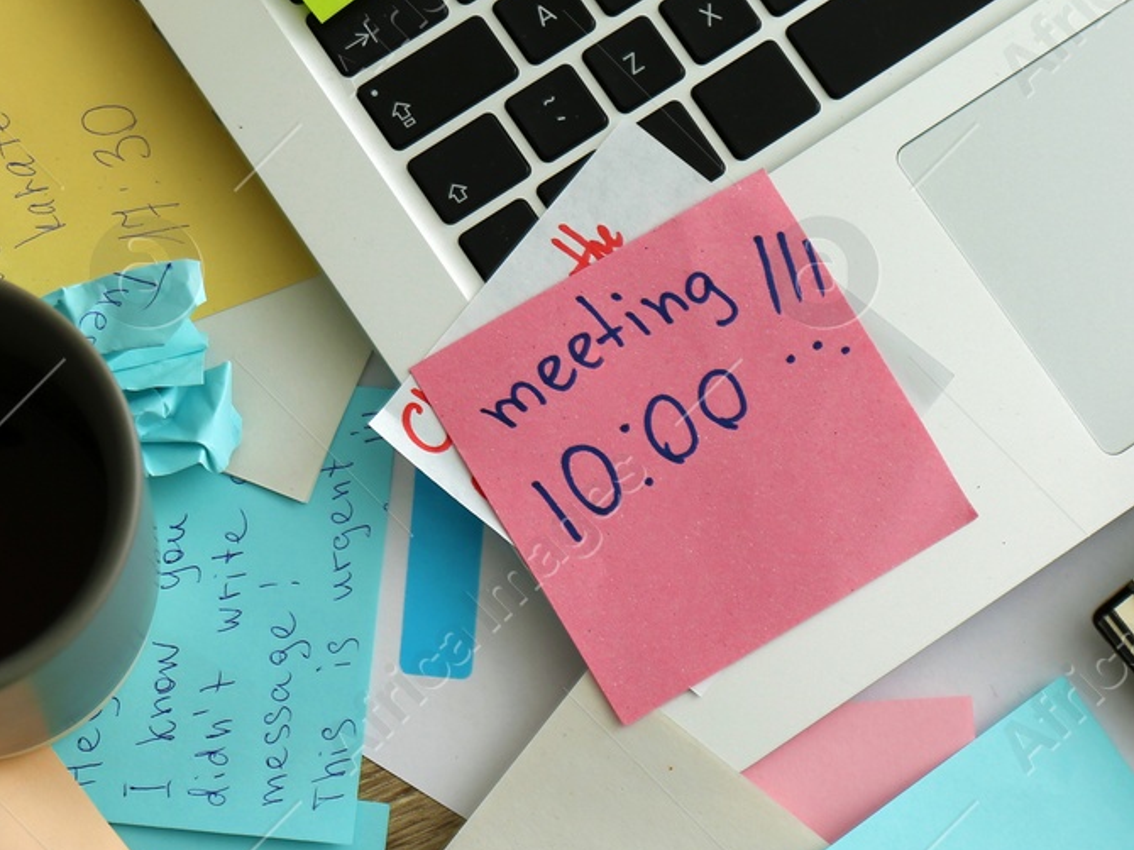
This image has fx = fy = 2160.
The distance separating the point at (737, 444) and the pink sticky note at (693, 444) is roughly 8 millimetres.
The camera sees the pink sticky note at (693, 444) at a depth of 370 millimetres.
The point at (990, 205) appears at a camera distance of 367 millimetres.
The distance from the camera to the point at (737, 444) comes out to 369 millimetres.
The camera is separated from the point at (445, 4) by 367 millimetres.
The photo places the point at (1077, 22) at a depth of 367 millimetres.
